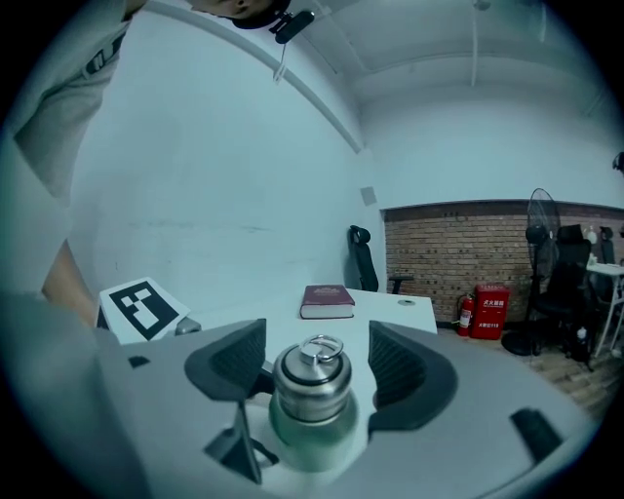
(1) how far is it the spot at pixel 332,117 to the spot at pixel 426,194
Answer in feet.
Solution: 4.1
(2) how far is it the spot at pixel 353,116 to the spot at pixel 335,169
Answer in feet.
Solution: 3.7
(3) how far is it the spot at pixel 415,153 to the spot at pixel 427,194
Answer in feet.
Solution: 1.7
